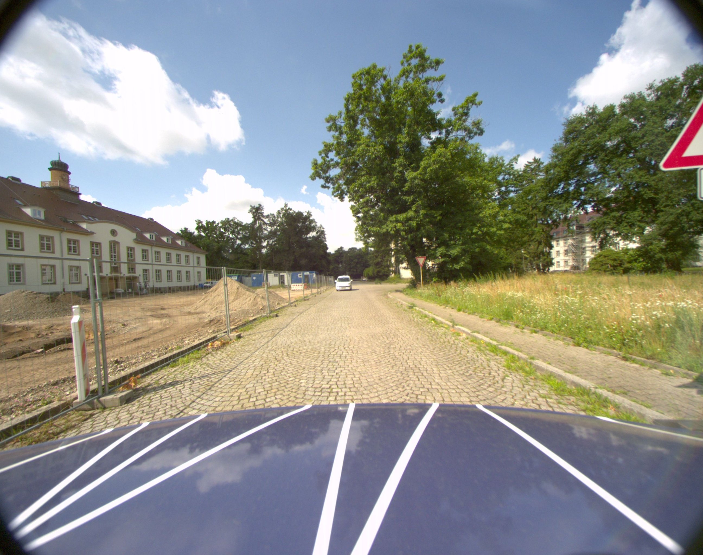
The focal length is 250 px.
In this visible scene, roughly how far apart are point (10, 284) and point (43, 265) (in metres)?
3.79

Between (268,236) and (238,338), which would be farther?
(268,236)

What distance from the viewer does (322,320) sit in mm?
9533

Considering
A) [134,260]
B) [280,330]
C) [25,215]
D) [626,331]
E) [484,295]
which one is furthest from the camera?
[134,260]

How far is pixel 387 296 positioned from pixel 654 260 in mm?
32291

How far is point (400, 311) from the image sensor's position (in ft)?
36.2

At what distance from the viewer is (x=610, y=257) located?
26.9 m

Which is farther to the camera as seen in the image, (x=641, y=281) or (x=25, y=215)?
(x=25, y=215)

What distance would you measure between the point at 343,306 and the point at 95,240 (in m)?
45.3

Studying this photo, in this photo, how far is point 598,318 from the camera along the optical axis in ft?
16.8

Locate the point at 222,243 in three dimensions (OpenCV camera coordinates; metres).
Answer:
(-40.66, -11.53, 77.05)

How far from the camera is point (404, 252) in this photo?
20204mm

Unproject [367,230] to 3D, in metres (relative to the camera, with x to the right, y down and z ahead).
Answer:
(1.25, -4.19, 20.61)

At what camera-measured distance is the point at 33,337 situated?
9.84 metres

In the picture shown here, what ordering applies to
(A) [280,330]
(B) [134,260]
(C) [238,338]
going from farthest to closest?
(B) [134,260] > (A) [280,330] > (C) [238,338]

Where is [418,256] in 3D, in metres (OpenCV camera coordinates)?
(5.15, -1.85, 19.51)

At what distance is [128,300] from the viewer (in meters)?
31.3

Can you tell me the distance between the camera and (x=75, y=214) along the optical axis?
37.8 m

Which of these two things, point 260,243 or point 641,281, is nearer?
point 641,281

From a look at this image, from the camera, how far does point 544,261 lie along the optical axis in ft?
157

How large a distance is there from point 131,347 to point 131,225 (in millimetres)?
55755

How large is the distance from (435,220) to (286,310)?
1462 centimetres

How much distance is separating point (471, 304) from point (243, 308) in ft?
40.2
